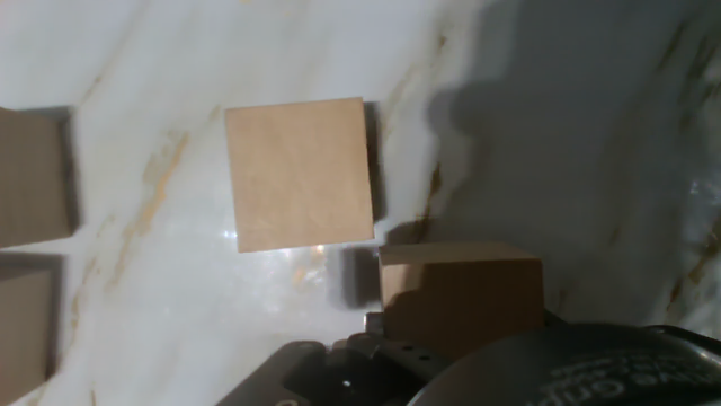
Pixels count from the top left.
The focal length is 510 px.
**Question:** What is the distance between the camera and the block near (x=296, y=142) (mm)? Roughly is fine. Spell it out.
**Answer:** two hundred eleven millimetres

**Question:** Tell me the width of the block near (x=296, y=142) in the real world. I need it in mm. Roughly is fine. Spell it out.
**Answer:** fifty-seven millimetres

